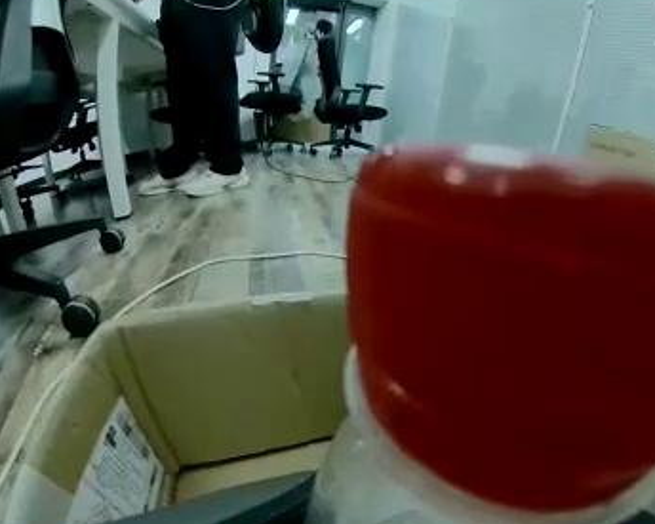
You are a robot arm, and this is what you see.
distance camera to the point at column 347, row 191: 52.0 in.
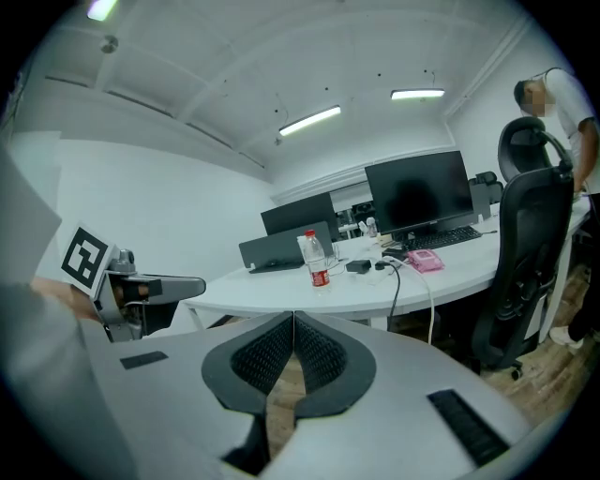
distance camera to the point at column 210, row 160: 83.4 in.
